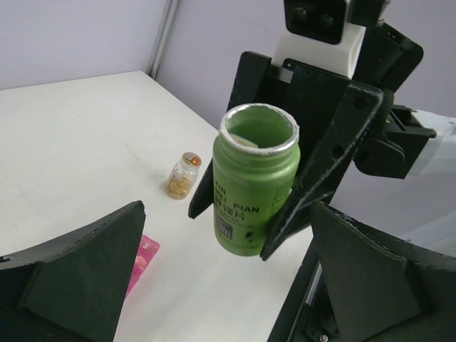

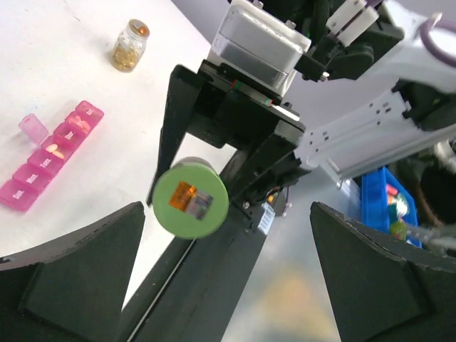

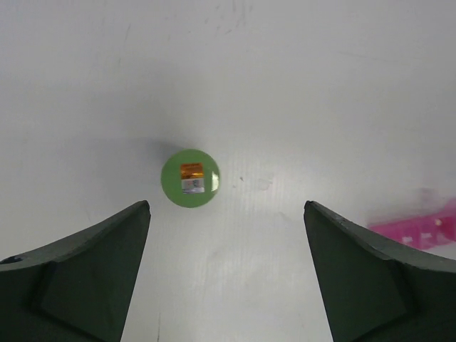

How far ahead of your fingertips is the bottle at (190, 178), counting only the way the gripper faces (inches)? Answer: 2.4 inches.
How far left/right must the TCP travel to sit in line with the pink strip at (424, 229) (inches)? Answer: Right: 10.2 inches.
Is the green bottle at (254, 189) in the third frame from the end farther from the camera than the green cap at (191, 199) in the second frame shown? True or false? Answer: False.
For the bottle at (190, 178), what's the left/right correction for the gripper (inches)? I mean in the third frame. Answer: Left: 1.2 inches.
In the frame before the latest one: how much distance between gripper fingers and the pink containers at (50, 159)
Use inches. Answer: 13.8 inches.
